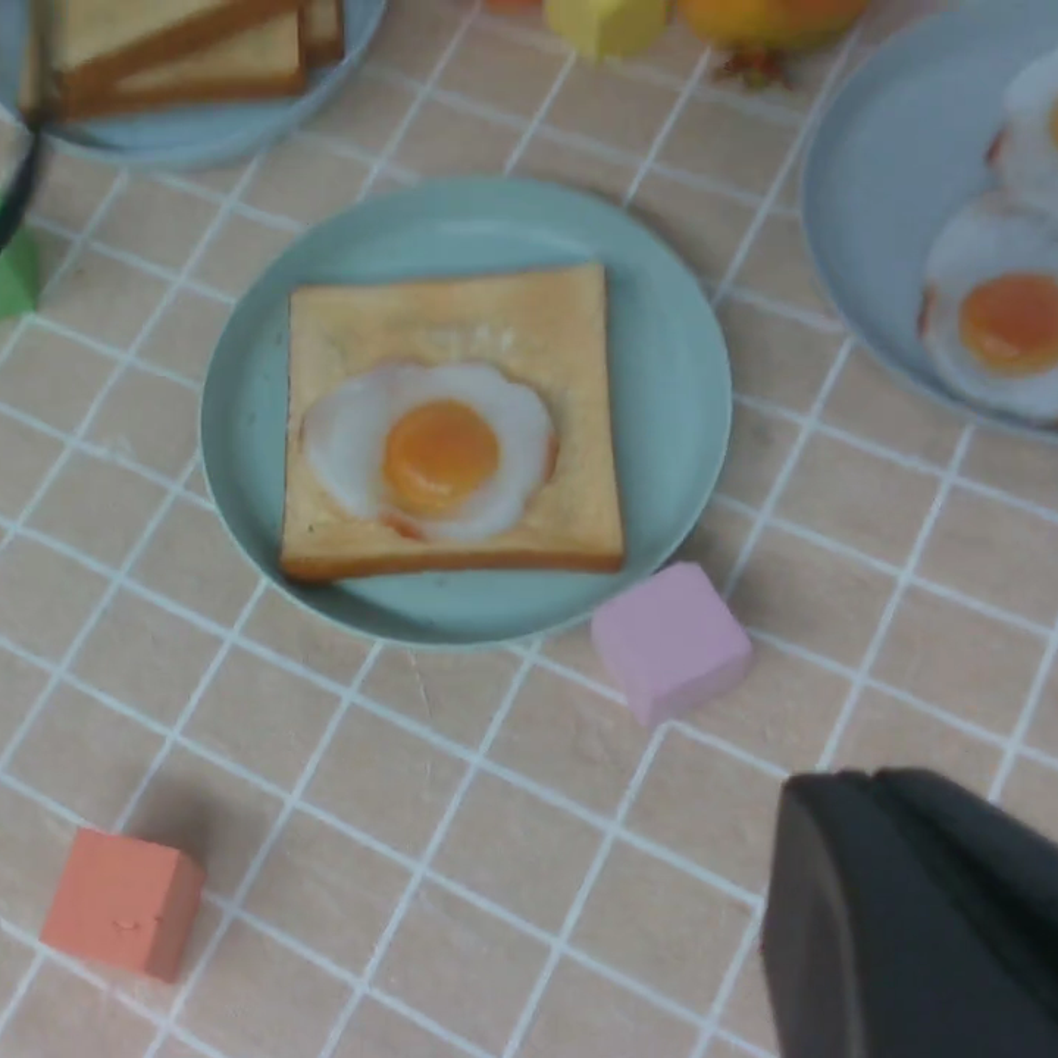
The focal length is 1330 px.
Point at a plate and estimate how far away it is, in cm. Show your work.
Pixel: (473, 225)
Edge pixels: (212, 493), (720, 333)
Span in the image = √((720 - 212)² + (493 - 333)²) = 533 px
Real span ≈ 18.7 cm
Distance = focal length · real span / span in the image = 1330 · 18.7 / 533 = 46.7 cm
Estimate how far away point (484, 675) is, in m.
0.45
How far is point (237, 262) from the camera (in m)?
0.53
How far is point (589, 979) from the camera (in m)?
0.41
